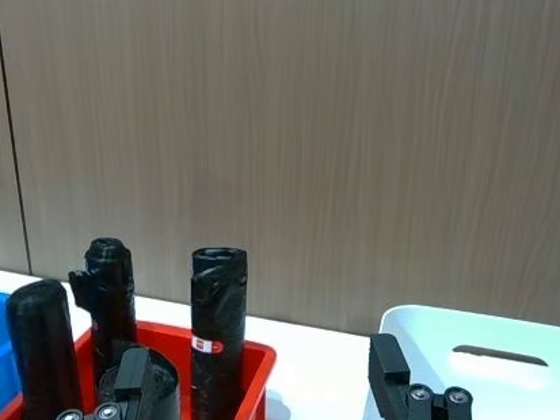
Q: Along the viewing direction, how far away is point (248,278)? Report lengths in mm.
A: Approximately 650 mm.
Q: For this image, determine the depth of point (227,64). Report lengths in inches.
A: Approximately 22.3 in.
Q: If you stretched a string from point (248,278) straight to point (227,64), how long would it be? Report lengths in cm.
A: Approximately 25.4 cm.
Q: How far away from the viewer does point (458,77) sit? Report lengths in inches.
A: Approximately 20.3 in.
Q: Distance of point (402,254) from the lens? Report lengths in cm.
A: Approximately 59.1 cm.
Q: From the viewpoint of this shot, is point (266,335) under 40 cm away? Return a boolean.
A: False
